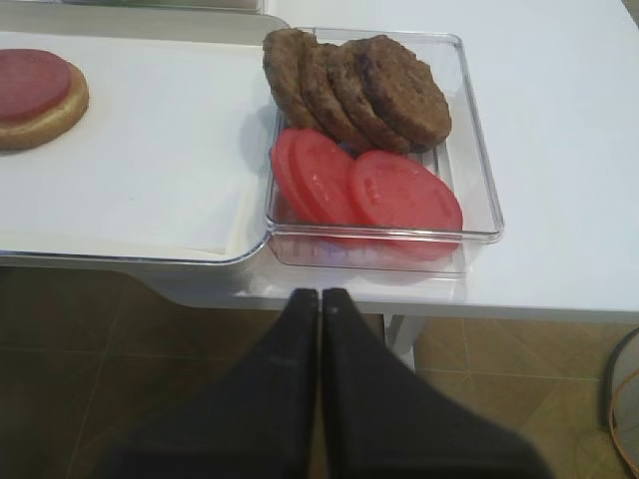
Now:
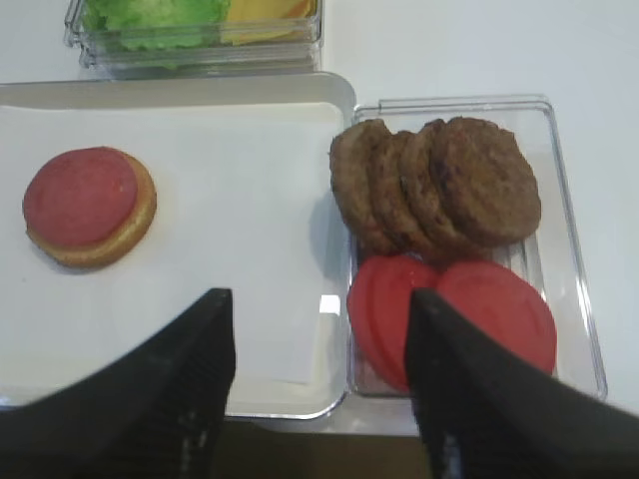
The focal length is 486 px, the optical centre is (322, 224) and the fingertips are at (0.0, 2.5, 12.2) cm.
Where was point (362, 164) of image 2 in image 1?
[293, 55]
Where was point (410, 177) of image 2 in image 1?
[336, 66]
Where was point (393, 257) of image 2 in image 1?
[317, 133]
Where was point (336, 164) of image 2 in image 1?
[269, 45]
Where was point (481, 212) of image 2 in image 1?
[398, 98]
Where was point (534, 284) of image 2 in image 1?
[444, 181]
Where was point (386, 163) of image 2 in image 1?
[316, 53]
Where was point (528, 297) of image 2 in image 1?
[438, 187]
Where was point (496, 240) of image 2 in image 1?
[410, 128]
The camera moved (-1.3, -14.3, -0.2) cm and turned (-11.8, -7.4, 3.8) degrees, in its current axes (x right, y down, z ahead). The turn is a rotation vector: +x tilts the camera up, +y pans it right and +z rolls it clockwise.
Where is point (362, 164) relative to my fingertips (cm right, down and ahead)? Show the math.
Same point in image 1: (293, 55)
Lens distortion: small
With the camera's turn undone = (293, 55) rotated by (11.8, 7.4, -3.8) degrees = (340, -67)
Shift in y = -67 - 164 = -231 px
Pixels from centre = -67 - 224 = -291 px
Depth = (focal length * move down - pixels from centre * move ahead) / shift = (486 * (-14.3) - (-291) * (-0.2)) / (-231) = (-6949.8 - 58.2) / (-231) = -7008 / (-231) = 30.3 cm
Right of the camera = (x - centre x) * depth / focal length = (362 - 322) * 30.3 / 486 = 2.5 cm
Down from the camera = (y - centre y) * depth / focal length = (164 - 224) * 30.3 / 486 = -3.7 cm
Offset = (right, down, depth) - fingertips = (2.5, -3.7, 30.3) - (0.0, 2.5, 12.2) = (2.5, -6.2, 18.1) cm
Between the fingers? no
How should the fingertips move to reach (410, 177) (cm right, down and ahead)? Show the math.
Same point in image 1: (336, 66)
Lens distortion: small
With the camera's turn undone = (336, 66) rotated by (11.8, 7.4, -3.8) degrees = (389, -60)
Shift in y = -60 - 177 = -237 px
Pixels from centre = -60 - 224 = -284 px
Depth = (focal length * move down - pixels from centre * move ahead) / shift = (486 * (-14.3) - (-284) * (-0.2)) / (-237) = (-6949.8 - 56.8) / (-237) = -7006.6 / (-237) = 29.6 cm
Right of the camera = (x - centre x) * depth / focal length = (410 - 322) * 29.6 / 486 = 5.4 cm
Down from the camera = (y - centre y) * depth / focal length = (177 - 224) * 29.6 / 486 = -2.9 cm
Offset = (right, down, depth) - fingertips = (5.4, -2.9, 29.6) - (0.0, 2.5, 12.2) = (5.4, -5.4, 17.4) cm
Between the fingers? no
